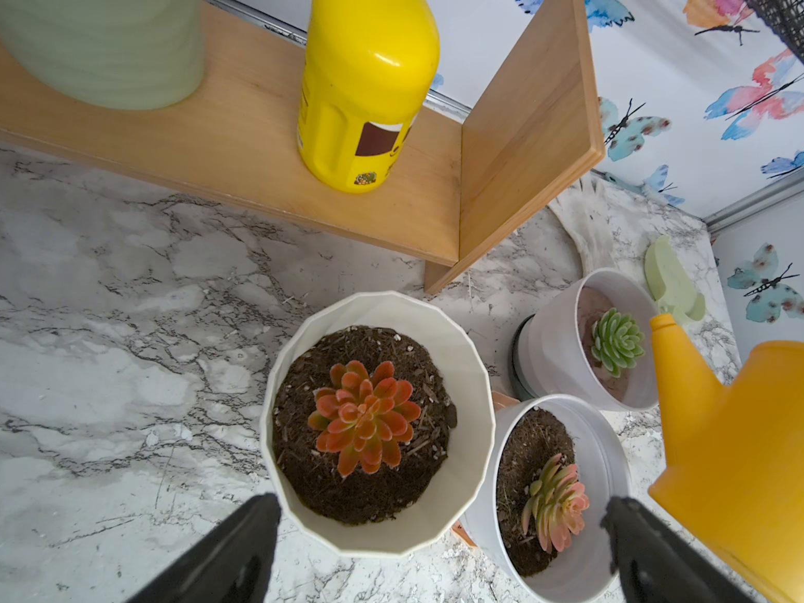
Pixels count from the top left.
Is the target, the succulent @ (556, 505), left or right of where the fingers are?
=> right
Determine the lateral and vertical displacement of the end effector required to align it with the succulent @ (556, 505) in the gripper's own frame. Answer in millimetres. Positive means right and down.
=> 85, 147
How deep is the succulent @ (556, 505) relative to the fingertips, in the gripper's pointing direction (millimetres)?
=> 110
